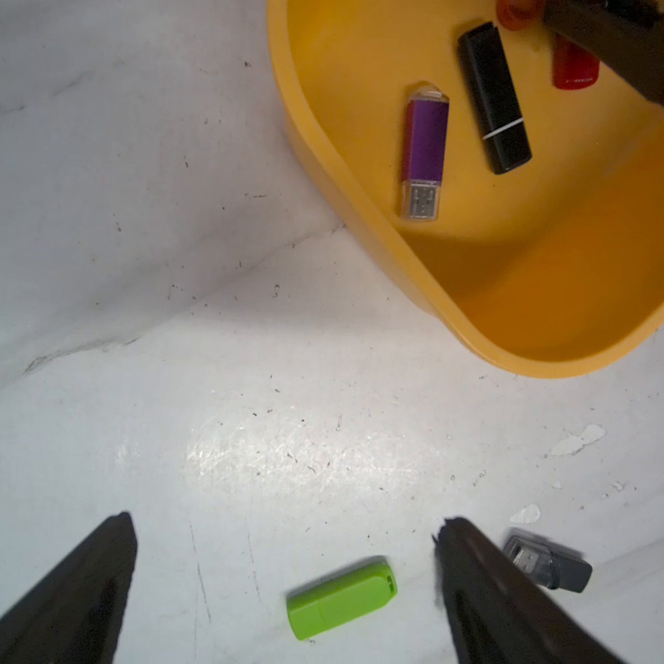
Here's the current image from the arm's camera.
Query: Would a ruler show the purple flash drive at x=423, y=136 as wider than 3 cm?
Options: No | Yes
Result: No
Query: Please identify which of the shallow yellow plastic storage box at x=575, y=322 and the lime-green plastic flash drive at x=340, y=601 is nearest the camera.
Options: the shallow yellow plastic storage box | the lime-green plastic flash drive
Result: the shallow yellow plastic storage box
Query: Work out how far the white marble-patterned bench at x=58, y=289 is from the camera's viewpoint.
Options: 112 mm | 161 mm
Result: 161 mm
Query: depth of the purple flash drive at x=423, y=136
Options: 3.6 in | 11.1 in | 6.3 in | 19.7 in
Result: 6.3 in
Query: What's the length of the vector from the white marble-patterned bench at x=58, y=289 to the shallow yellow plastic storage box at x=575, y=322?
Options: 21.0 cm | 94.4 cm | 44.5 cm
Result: 21.0 cm
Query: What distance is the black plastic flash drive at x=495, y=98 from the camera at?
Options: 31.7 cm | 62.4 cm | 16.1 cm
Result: 16.1 cm
